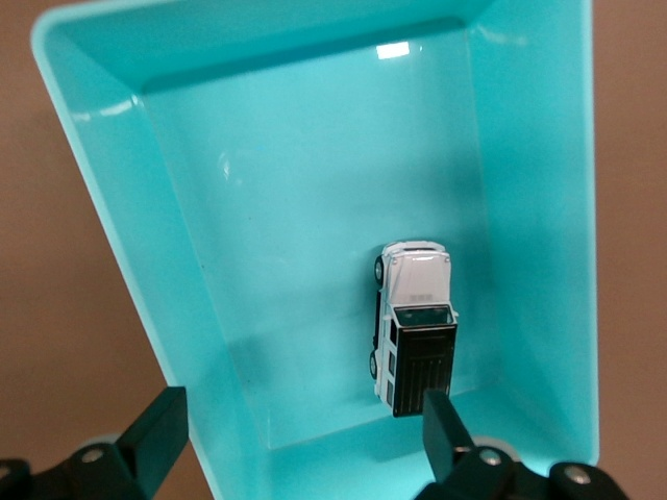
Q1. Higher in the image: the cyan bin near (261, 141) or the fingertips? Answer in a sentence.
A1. The cyan bin near (261, 141) is higher in the image.

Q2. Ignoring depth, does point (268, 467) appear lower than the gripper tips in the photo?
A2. Yes.

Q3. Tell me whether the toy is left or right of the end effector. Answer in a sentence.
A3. Compared with the jaws, the toy is off to the right.

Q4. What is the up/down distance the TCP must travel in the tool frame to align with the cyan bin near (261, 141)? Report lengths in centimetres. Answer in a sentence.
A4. The TCP, moving up or down in the tool frame to center on the cyan bin, needs to go 12.1 cm up.

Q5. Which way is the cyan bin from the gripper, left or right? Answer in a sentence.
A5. To line up with the cyan bin, the gripper must shift left.

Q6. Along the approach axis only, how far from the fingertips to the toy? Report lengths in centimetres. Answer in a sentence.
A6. For the fingertips to be even with the toy, the arm must advance 11.4 cm.

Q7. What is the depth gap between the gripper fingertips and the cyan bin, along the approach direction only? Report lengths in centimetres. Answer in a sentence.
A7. In the gripper's forward direction, the gap from the tips to the cyan bin measures 12.3 cm.

